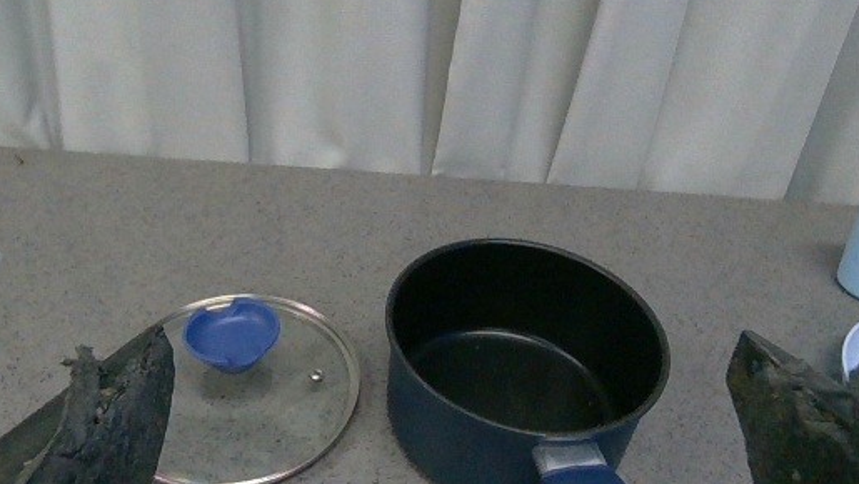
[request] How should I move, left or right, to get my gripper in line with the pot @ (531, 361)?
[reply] Right, I think.
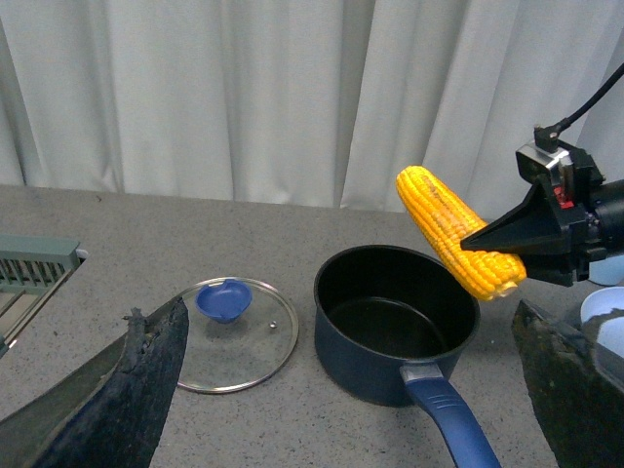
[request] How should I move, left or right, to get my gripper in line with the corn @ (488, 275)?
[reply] Right, I think.
